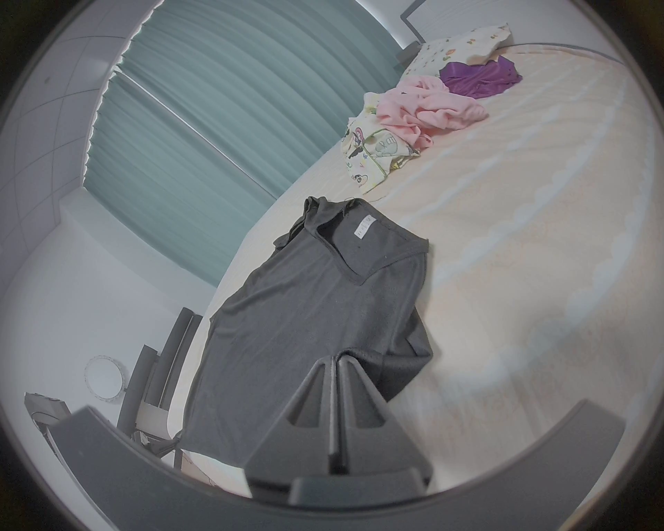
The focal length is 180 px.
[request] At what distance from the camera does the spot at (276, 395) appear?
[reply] 153 millimeters
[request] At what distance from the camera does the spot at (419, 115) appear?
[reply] 220 millimeters
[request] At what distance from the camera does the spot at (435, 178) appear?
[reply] 186 millimeters
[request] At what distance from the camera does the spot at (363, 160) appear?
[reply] 294 millimeters
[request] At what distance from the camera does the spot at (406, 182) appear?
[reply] 225 millimeters
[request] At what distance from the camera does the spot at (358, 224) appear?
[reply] 234 millimeters
